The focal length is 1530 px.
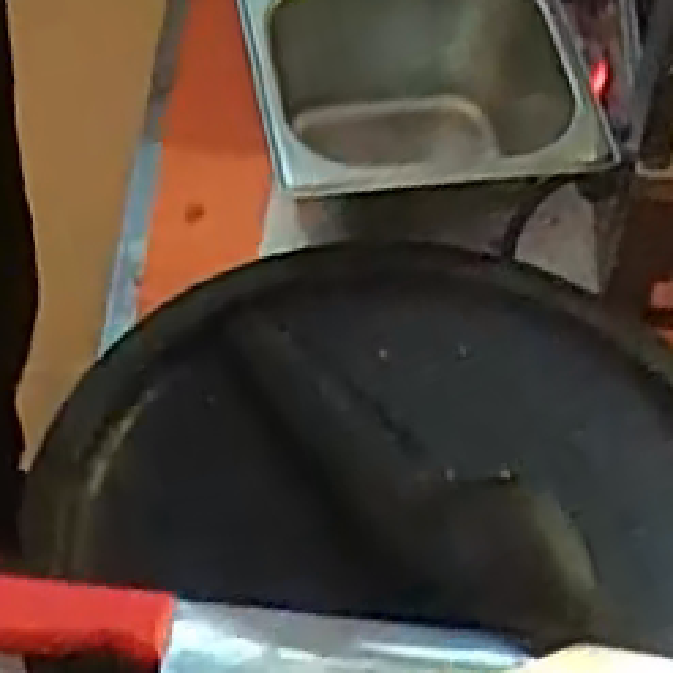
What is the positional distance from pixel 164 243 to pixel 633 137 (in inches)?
10.74

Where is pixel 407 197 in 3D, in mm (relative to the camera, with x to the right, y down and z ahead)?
(36, -70, 779)

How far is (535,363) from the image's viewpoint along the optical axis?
0.772 meters

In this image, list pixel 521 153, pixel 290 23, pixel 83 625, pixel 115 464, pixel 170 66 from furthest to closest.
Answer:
pixel 170 66 → pixel 290 23 → pixel 521 153 → pixel 115 464 → pixel 83 625

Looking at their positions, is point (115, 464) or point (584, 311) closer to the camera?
point (115, 464)

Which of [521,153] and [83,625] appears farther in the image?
[521,153]

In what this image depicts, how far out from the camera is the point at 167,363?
72.1cm

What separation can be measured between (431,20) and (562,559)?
35.0cm

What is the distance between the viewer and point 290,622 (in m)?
0.661

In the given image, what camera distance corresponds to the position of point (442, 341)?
0.771 meters

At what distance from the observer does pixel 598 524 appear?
715 mm

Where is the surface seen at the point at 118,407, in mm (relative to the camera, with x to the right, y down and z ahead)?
(-102, 33, 715)

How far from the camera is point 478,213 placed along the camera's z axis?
2.628 ft

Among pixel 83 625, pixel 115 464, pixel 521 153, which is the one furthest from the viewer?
pixel 521 153

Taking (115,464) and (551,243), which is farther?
(551,243)

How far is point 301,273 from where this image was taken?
776mm

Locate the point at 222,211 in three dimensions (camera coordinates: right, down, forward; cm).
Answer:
(-6.6, -7.2, 87.8)

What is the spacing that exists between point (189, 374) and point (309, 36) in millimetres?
255

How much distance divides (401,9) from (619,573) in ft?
1.169

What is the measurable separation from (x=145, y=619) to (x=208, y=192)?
0.336m

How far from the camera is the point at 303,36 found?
883 mm

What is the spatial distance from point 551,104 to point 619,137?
0.059 m

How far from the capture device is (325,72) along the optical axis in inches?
35.57
